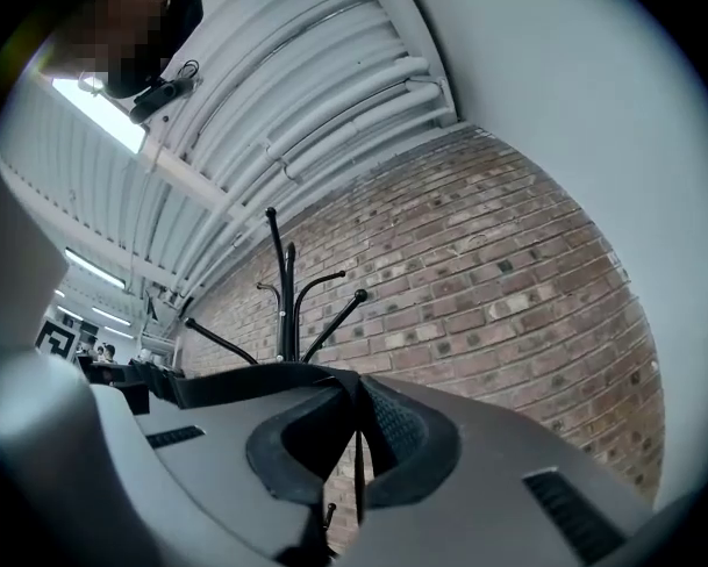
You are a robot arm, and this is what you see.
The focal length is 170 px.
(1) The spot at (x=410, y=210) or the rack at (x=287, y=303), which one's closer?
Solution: the rack at (x=287, y=303)
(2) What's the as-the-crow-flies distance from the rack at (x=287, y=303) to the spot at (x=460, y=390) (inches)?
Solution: 19.1 inches
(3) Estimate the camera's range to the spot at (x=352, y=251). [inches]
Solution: 30.5 inches
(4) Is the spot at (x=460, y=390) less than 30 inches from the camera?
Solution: yes
